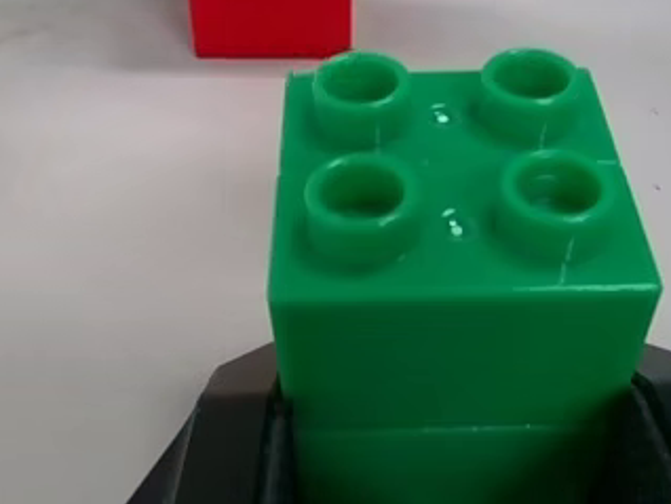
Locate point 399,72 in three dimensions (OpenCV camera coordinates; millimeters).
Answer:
(7, -19, 88)

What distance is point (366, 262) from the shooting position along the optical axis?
0.239 feet

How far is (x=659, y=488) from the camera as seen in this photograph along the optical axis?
0.230 feet

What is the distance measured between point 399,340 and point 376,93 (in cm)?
3.0

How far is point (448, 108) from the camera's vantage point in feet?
0.294

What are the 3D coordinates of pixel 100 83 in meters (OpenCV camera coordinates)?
(-0.046, -0.033, 0.169)

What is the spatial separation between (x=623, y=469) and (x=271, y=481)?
0.035 metres

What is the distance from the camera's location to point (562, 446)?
84 mm

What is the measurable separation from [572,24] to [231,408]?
0.140 meters

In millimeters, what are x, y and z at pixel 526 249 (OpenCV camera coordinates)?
(17, 0, 73)

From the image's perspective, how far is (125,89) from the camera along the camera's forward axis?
6.58 inches

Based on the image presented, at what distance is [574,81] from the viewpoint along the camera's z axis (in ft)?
0.281

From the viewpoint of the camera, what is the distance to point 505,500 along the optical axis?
0.302 ft

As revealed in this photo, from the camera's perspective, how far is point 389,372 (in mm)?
77

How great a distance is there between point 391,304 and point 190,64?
115 millimetres

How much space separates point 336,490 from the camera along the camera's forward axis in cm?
9.2
